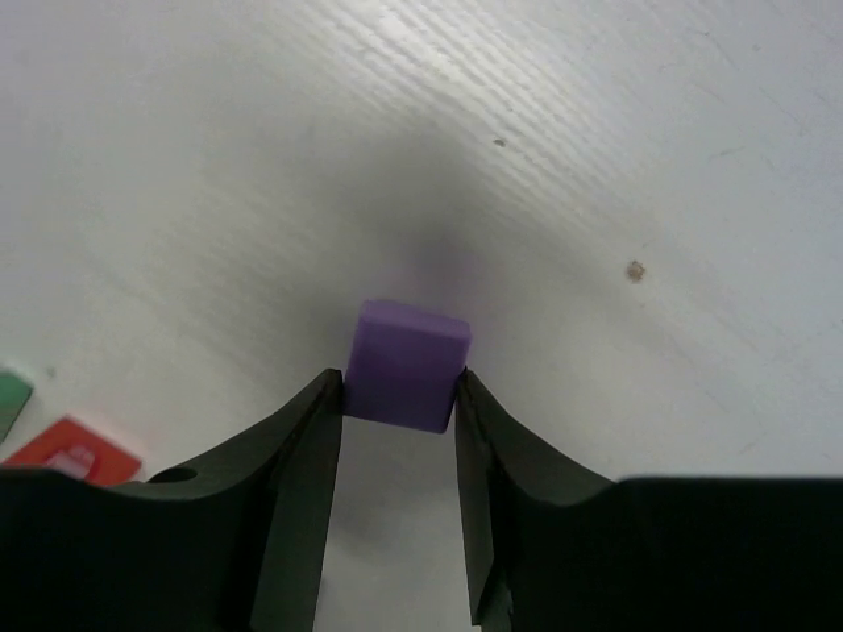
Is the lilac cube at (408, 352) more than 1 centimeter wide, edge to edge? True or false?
True.
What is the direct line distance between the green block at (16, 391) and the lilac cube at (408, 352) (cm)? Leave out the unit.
13.0
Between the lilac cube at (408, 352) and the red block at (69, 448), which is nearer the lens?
lilac cube
